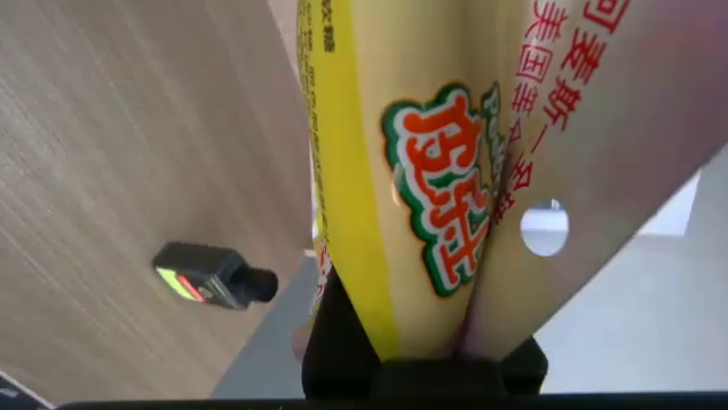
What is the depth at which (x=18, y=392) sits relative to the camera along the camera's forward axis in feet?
0.95

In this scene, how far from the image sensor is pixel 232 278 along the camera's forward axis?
37.1 cm

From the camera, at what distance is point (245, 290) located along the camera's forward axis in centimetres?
37.3

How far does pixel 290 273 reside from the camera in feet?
1.93
